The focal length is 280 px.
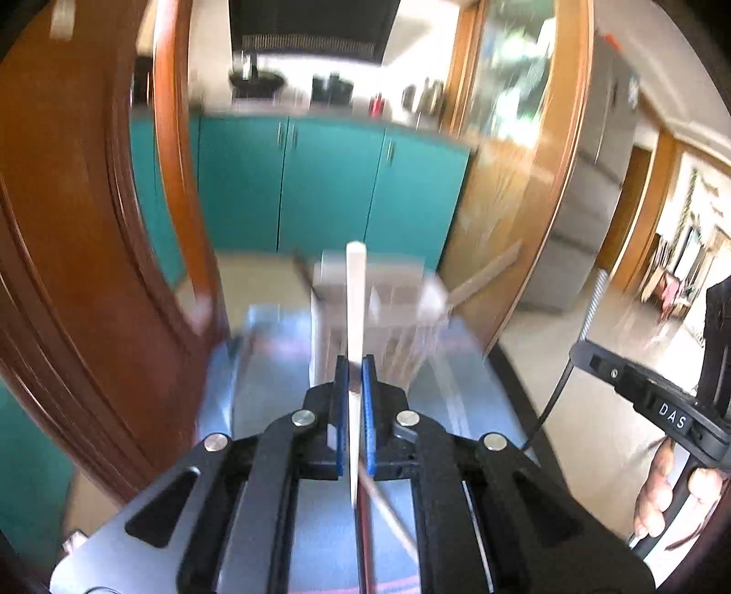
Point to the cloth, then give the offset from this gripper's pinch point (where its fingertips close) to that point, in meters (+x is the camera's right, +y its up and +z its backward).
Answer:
(273, 360), offset (-0.109, -0.057, -0.241)

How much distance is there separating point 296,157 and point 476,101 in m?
0.980

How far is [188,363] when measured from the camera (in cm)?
23.1

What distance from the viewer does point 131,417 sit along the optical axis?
4.98 inches

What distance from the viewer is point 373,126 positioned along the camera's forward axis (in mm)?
1049

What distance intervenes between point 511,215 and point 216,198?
1.271 meters

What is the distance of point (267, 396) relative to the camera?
324 mm

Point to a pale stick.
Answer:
(355,297)

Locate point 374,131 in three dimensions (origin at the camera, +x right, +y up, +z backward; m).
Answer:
(0.094, 0.700, -1.062)

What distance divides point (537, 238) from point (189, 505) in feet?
3.173

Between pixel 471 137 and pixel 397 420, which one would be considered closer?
pixel 397 420

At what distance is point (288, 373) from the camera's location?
0.364 metres

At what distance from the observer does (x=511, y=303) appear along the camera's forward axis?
0.860 metres

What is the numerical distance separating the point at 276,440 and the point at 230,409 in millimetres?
279

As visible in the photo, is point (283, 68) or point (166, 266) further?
point (283, 68)

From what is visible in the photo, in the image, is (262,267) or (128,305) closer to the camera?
(128,305)

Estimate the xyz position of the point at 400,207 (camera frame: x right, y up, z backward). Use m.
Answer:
(0.224, 0.412, -1.275)

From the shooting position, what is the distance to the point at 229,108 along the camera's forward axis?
36.59 inches

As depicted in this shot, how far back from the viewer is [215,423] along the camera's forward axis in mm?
279
